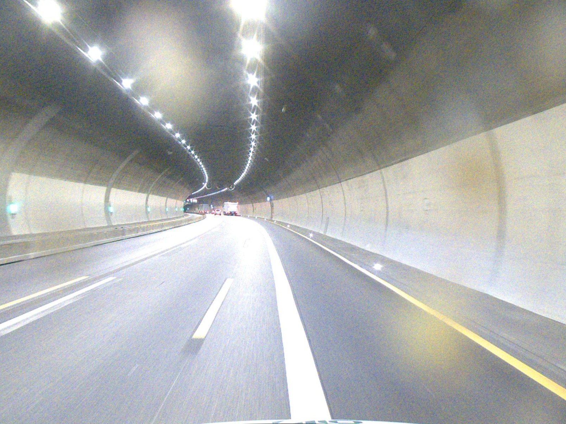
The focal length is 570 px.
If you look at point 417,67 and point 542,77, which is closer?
point 542,77

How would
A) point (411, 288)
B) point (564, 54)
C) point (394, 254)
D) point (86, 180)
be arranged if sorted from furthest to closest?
point (86, 180) > point (394, 254) > point (411, 288) > point (564, 54)

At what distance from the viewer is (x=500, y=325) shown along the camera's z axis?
307 inches

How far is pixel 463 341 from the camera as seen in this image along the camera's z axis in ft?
23.4

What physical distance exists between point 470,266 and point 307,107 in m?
14.4

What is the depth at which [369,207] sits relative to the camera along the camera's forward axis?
24481 millimetres

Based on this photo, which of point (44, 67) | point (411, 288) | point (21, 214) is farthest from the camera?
point (21, 214)

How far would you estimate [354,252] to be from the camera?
21950 mm

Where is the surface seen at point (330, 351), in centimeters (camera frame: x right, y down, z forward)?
(55, 152, 653)

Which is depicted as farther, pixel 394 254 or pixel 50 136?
pixel 50 136

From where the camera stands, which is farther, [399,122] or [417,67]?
[399,122]

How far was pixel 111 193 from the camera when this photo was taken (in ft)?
158

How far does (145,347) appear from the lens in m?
6.47

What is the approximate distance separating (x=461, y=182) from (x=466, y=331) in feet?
19.4

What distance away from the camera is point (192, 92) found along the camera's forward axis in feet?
109

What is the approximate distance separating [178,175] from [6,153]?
52.3 meters

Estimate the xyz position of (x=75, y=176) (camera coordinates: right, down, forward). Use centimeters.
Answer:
(-1342, -218, 3713)

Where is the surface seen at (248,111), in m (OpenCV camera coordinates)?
(-2.19, -6.08, 36.37)

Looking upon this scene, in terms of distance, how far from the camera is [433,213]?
50.0 ft

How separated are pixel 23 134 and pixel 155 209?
4702cm

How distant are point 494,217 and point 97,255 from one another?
13049 millimetres

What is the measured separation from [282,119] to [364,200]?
30.6 ft

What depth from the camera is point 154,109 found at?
3634cm
